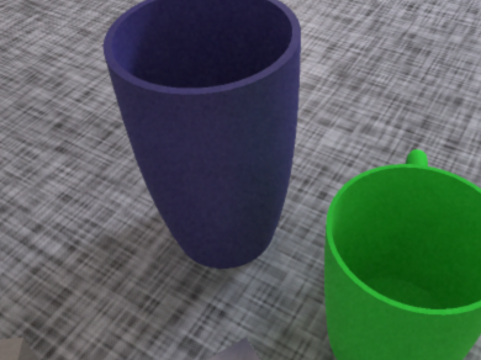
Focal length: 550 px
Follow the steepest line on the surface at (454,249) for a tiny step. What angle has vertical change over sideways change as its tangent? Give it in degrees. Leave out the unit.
87
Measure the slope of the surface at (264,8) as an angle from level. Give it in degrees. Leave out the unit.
89
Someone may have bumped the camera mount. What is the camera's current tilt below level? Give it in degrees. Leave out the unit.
47
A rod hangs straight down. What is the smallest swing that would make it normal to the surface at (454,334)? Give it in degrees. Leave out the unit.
88
